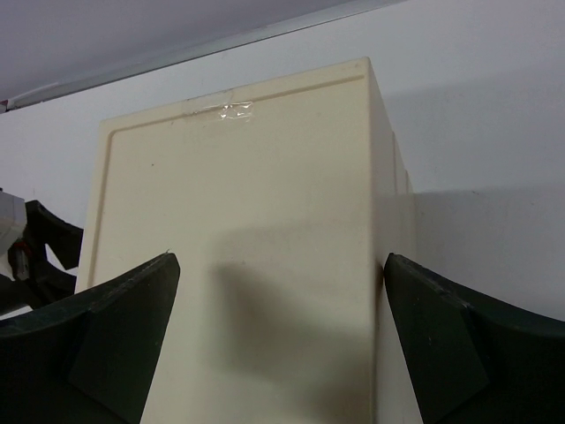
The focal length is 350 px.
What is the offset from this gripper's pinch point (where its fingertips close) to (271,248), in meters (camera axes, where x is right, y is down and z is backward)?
(-0.004, -0.004, -0.005)

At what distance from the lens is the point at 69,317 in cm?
7.7

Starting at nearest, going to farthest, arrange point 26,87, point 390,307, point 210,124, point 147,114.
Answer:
point 390,307 → point 210,124 → point 147,114 → point 26,87

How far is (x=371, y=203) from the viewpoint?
5.50 inches

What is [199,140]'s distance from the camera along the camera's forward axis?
0.184 m

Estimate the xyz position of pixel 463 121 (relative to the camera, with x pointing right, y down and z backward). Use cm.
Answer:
(19.0, -9.2, -35.4)

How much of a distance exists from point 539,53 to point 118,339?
1.406 ft

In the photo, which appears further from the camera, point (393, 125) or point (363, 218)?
point (393, 125)

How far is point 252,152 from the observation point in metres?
0.168

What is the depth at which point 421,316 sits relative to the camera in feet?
0.352

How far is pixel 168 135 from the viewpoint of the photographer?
194 millimetres

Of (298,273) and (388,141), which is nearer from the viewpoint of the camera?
(298,273)

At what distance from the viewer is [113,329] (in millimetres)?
93

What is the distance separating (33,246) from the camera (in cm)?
33.0

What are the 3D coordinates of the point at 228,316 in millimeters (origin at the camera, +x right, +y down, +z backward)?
(-23, 48, -157)

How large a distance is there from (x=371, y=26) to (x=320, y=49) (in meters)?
0.066

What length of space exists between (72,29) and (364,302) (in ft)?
2.020

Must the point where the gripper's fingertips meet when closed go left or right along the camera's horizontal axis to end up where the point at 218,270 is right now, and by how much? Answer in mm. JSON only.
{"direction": "left", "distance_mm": 29}

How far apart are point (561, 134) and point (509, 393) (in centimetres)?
34.7

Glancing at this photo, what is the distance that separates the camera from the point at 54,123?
662mm

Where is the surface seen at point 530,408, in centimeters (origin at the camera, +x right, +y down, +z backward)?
(4.6, 3.6, -6.3)

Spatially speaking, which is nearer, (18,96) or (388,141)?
(388,141)

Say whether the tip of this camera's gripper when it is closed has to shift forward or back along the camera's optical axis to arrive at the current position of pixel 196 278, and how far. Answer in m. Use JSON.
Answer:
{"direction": "forward", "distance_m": 0.019}

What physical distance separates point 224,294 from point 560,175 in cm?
32.5

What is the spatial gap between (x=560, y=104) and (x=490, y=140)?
6.5 cm

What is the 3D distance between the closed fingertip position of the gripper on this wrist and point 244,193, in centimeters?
3.7

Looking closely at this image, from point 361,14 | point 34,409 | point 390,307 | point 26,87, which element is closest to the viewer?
point 34,409
